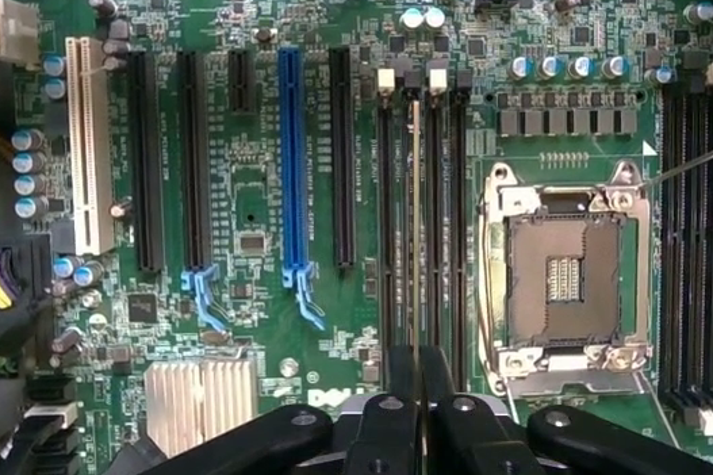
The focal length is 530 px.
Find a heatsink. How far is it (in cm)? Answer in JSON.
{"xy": [198, 399], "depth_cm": 22.6}
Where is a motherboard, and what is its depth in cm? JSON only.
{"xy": [298, 163], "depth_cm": 22.0}
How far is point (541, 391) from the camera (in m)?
0.229
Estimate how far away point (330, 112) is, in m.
0.220
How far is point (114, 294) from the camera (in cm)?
22.7
